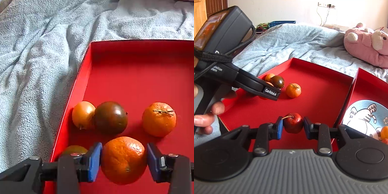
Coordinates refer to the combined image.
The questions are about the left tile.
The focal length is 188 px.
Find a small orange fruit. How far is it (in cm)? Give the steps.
Pixel: (83, 115)
Edges: (82, 129), (84, 100)
Apparent span = sqrt((84 - 82)^2 + (129 - 100)^2) = 29 px
Real span: about 3.5 cm
Depth = focal length * real span / apparent span = 188 * 3.5 / 29 = 22.7 cm
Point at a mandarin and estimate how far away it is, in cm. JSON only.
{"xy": [124, 160], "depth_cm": 12.7}
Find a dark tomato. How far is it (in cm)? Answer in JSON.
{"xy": [110, 117], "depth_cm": 20.6}
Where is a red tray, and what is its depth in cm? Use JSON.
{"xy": [175, 48], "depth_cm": 31.1}
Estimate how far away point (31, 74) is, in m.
0.30
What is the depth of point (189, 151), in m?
0.21
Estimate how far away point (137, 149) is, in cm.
13.1
